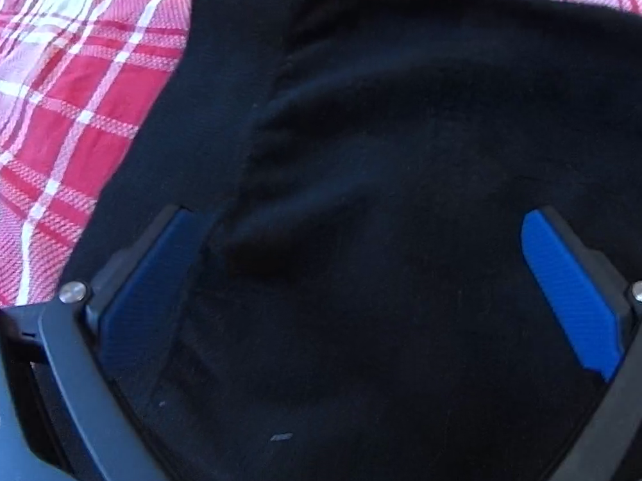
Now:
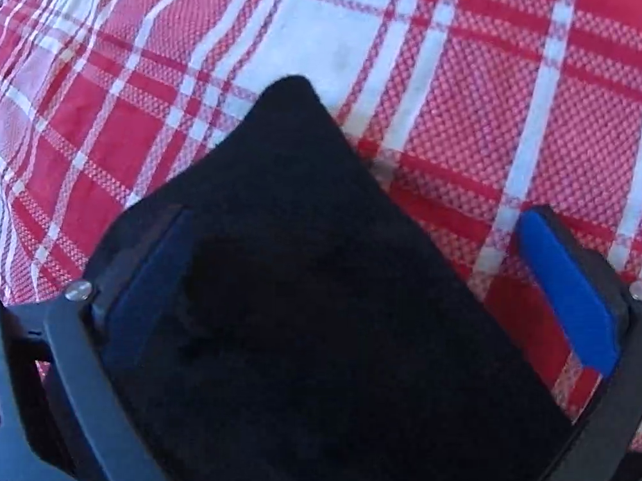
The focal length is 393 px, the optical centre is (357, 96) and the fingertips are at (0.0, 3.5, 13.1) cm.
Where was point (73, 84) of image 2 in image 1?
[70, 62]
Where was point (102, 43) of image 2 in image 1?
[101, 28]
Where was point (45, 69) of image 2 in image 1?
[36, 56]
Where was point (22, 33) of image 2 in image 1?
[1, 34]
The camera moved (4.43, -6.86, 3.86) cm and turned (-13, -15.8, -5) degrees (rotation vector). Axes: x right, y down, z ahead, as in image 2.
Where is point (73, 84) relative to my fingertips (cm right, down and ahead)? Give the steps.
Same point in image 1: (70, 62)
Lens distortion: significant, but it mostly cancels in the depth
With the camera's turn undone = (70, 62) rotated by (13, 15.8, 5) degrees = (209, -39)
Disparity in x = 209 - 73 = 136 px
Pixels from centre = 209 - 357 = -148 px
Depth = (focal length * move right - pixels from centre * move ahead) / disparity = (393 * 4.43 - (-148) * 3.86) / 136 = (1740.99 - (-571.28)) / 136 = 2312.27 / 136 = 17.0 cm
Right of the camera ≈ -15.2 cm
Down from the camera ≈ -0.6 cm
Offset = (right, down, depth) - fingertips = (-15.2, -0.6, 17.0) - (0.0, 3.5, 13.1) = (-15.2, -4.1, 3.9) cm
Between the fingers? no
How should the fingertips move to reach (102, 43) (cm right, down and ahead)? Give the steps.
Same point in image 1: (101, 28)
Lens distortion: significant, but it mostly cancels in the depth
With the camera's turn undone = (101, 28) rotated by (13, 15.8, 5) degrees = (233, -71)
Disparity in x = 233 - 102 = 131 px
Pixels from centre = 233 - 357 = -124 px
Depth = (focal length * move right - pixels from centre * move ahead) / disparity = (393 * 4.43 - (-124) * 3.86) / 131 = (1740.99 - (-478.64)) / 131 = 2219.63 / 131 = 16.9 cm
Right of the camera ≈ -13.0 cm
Down from the camera ≈ -2.7 cm
Offset = (right, down, depth) - fingertips = (-13.0, -2.7, 16.9) - (0.0, 3.5, 13.1) = (-13.0, -6.2, 3.8) cm
Between the fingers? no
